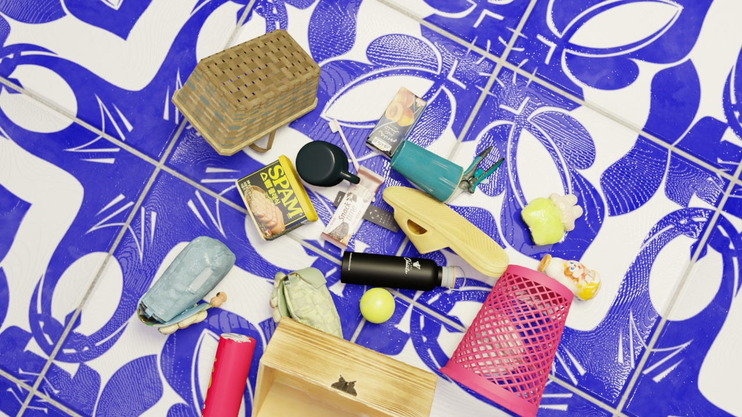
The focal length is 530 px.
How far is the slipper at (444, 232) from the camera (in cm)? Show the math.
Opposite edges: (382, 192), (500, 275)
Actual size across the line of sight: about 26.7 cm
Size in the image = sqrt((500 - 382)^2 + (275 - 192)^2) = 144 px
Depth = focal length * actual size / size in the image = 530 * 26.7 / 144 = 98.3 cm
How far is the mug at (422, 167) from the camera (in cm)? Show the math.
Opposite edges: (392, 155), (457, 187)
Actual size across the line of sight: about 13.4 cm
Size in the image = sqrt((457 - 392)^2 + (187 - 155)^2) = 72 px
Depth = focal length * actual size / size in the image = 530 * 13.4 / 72 = 98.6 cm
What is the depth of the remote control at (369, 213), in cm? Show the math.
Opposite edges: (334, 199), (399, 228)
Actual size across the line of sight: about 13.8 cm
Size in the image = sqrt((399 - 334)^2 + (228 - 199)^2) = 71 px
Depth = focal length * actual size / size in the image = 530 * 13.8 / 71 = 103.0 cm
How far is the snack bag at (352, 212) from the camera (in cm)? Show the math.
Opposite edges: (373, 171), (332, 243)
Actual size across the line of sight: about 15.8 cm
Size in the image = sqrt((373 - 332)^2 + (243 - 171)^2) = 83 px
Depth = focal length * actual size / size in the image = 530 * 15.8 / 83 = 100.9 cm
